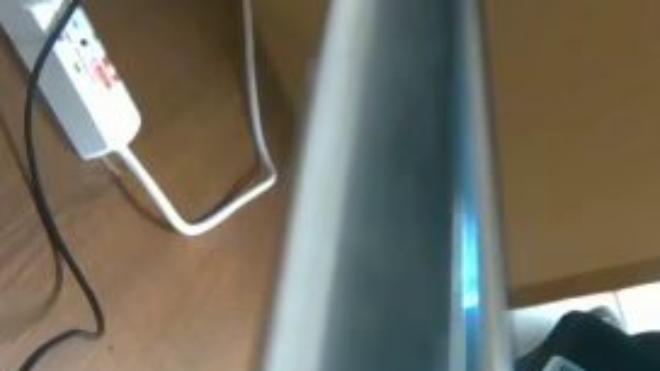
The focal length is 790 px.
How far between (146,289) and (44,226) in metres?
0.10

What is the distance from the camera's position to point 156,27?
2.393ft

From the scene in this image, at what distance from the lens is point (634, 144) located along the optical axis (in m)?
0.86

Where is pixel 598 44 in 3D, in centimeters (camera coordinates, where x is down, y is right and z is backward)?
(-15.0, 28.7, -83.1)

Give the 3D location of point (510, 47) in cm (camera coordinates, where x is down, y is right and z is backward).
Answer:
(-15.0, 19.9, -86.0)

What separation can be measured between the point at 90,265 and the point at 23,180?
69mm

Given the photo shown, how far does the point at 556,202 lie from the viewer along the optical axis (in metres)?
0.92

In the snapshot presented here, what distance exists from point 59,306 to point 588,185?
0.62m

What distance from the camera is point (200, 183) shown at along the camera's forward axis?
2.314 ft

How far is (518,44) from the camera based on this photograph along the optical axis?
85.7 centimetres

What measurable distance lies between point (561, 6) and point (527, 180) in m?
0.20

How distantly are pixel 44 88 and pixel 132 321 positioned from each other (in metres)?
0.16

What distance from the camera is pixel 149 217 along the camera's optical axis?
2.028 ft

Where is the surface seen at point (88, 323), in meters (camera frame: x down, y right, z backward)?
(0.089, -0.151, -0.516)

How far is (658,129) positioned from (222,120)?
0.47 meters

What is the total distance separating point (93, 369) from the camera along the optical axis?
0.51 metres

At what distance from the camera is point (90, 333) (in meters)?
0.52

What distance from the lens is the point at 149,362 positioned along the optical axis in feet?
1.83
